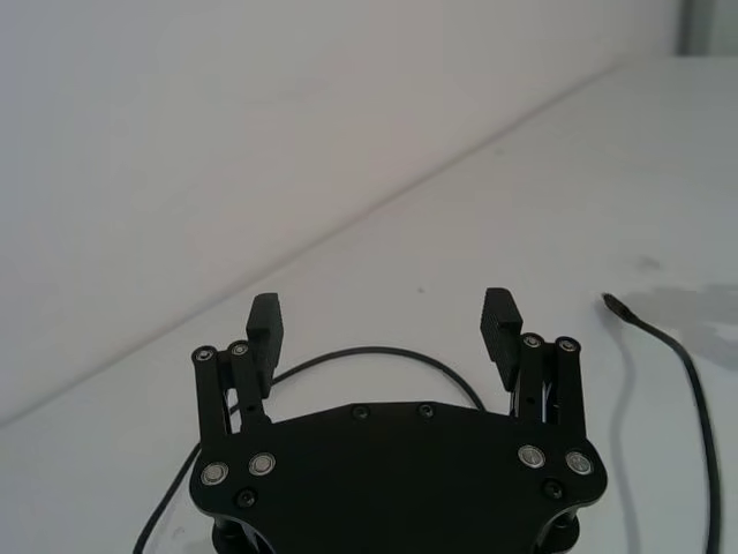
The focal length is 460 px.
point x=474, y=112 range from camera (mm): 634
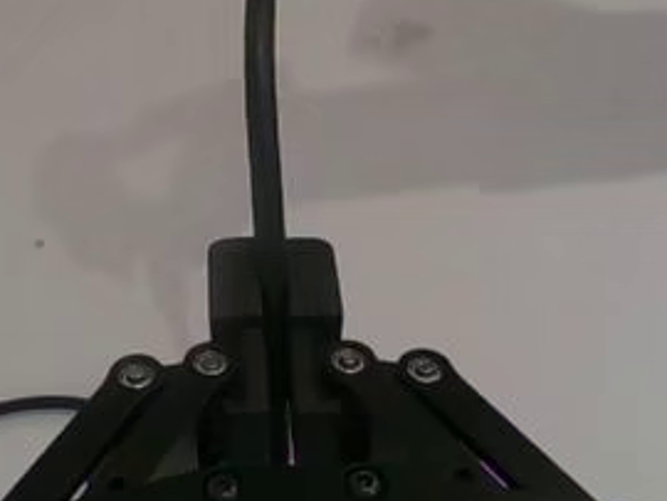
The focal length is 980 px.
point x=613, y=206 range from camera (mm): 367
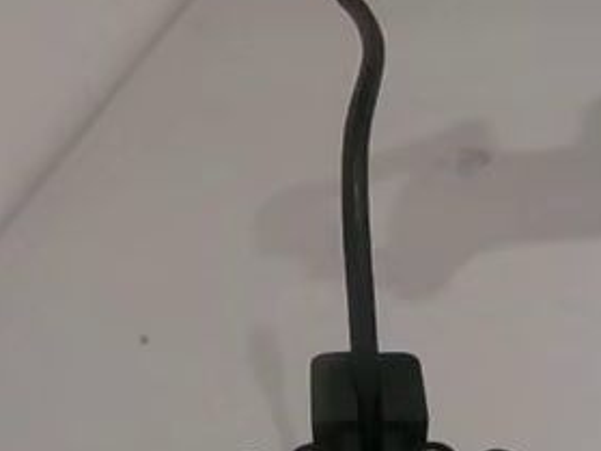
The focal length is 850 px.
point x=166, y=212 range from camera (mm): 484
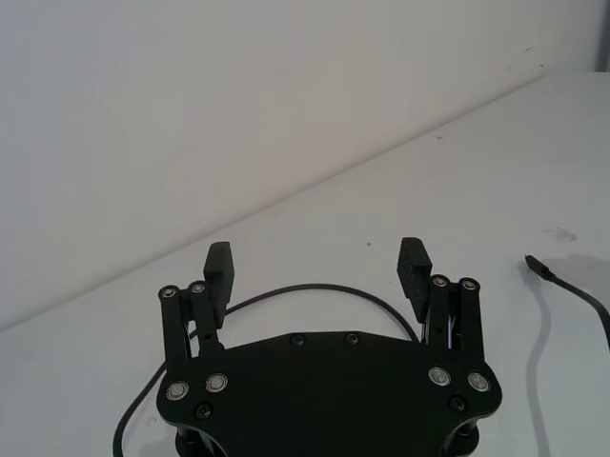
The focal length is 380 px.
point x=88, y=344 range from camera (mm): 367
